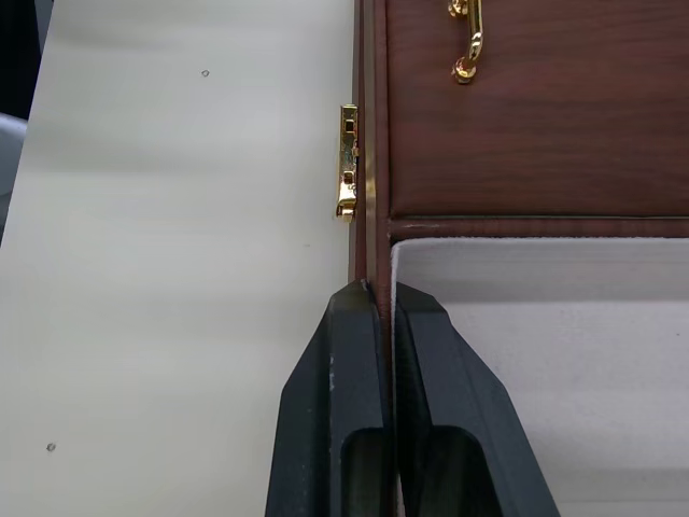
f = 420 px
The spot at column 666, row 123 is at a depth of 9.2 cm.
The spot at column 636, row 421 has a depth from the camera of 11.5 cm.
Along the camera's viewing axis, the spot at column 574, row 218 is 8.4 cm out.
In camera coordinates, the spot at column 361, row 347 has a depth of 6.7 cm.
